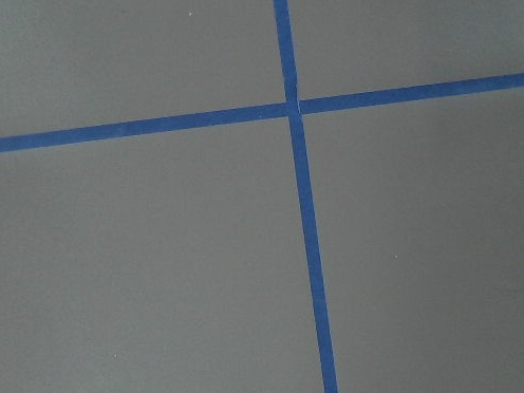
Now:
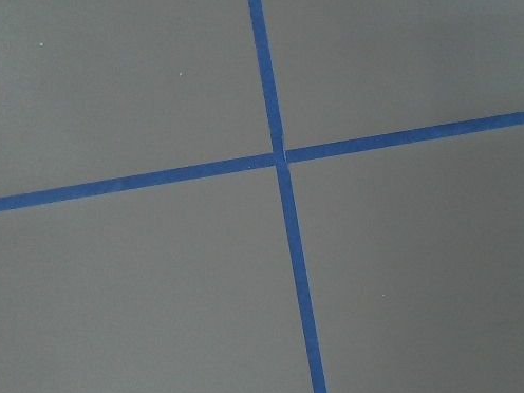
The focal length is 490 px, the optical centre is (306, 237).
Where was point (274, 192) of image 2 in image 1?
[285, 145]
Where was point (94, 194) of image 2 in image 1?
[95, 139]
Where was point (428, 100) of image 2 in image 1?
[452, 53]
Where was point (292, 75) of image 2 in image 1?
[309, 20]
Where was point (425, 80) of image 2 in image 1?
[449, 32]
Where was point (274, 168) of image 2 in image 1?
[286, 119]
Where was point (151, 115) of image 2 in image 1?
[158, 57]
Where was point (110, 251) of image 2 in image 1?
[111, 200]
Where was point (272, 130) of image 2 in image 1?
[285, 78]
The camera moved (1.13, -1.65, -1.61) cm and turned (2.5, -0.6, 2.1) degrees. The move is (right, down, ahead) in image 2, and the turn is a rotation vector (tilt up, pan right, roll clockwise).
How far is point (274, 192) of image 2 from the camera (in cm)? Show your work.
Match in image 1: (285, 145)
Lens distortion: small
With the camera's turn undone = (285, 145) rotated by (-2.5, 0.6, -2.1) degrees = (287, 168)
Parallax in y = 168 − 192 = -24 px
Pixels from centre = 168 − 237 = -69 px
Depth = (focal length × move down − pixels from centre × move ahead) ÷ parallax = (490 × (-1.65) − (-69) × (-1.61)) ÷ (-24) = (-808.5 − 111.09) ÷ (-24) = -919.59 ÷ (-24) = 38.3 cm
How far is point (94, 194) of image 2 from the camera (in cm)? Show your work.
Match in image 1: (95, 139)
Lens distortion: small
With the camera's turn undone = (95, 139) rotated by (-2.5, 0.6, -2.1) degrees = (100, 169)
Parallax in y = 169 − 194 = -25 px
Pixels from centre = 169 − 237 = -68 px
Depth = (focal length × move down − pixels from centre × move ahead) ÷ parallax = (490 × (-1.65) − (-68) × (-1.61)) ÷ (-25) = (-808.5 − 109.48) ÷ (-25) = -917.98 ÷ (-25) = 36.7 cm
